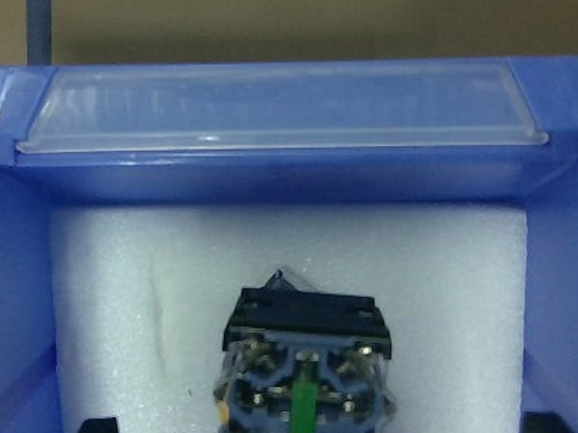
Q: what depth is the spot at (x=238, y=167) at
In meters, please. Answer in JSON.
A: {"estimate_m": 0.203}
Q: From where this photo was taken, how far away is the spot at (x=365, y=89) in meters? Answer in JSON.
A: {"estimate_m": 0.206}
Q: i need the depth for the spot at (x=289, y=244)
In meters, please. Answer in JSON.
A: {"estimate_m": 0.241}
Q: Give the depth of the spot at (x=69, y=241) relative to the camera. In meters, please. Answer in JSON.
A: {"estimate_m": 0.241}
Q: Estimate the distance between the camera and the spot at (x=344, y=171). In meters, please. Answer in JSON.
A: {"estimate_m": 0.208}
